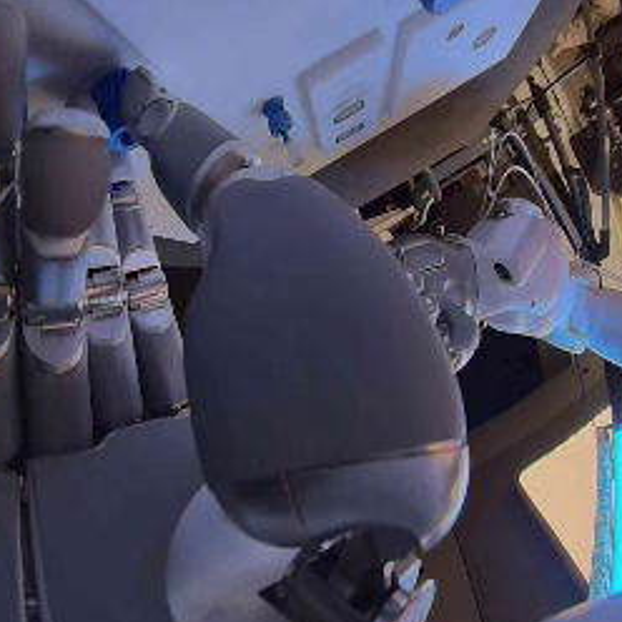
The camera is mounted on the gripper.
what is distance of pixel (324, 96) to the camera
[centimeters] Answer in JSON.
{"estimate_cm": 18.2}
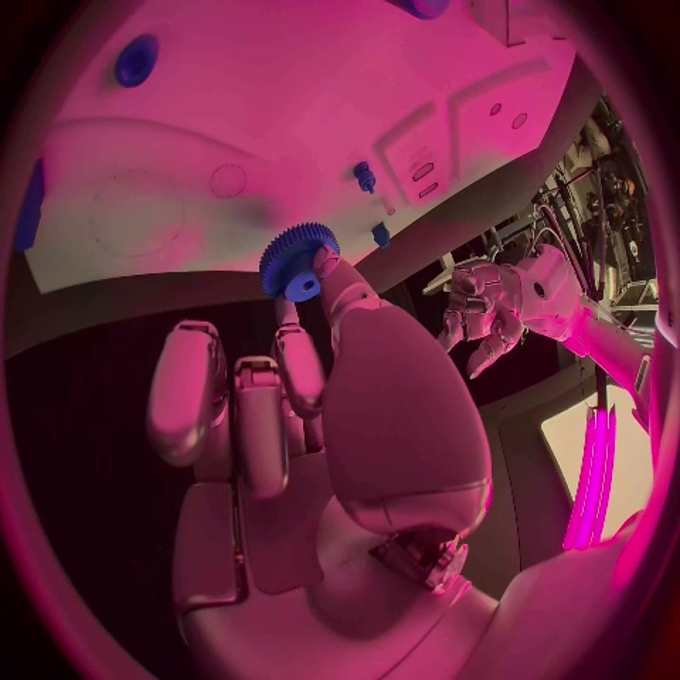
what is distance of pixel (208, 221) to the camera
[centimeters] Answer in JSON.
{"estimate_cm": 11.0}
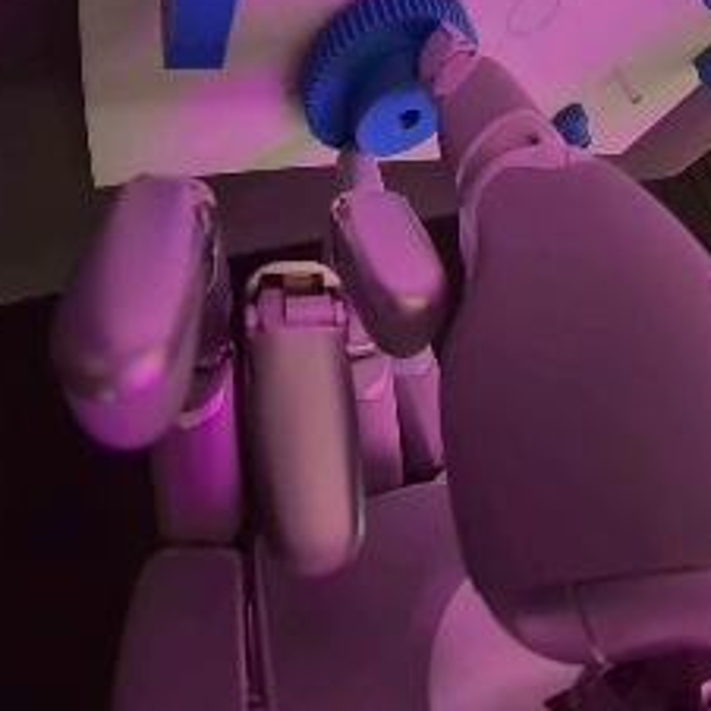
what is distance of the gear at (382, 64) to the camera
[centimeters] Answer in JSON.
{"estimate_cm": 10.7}
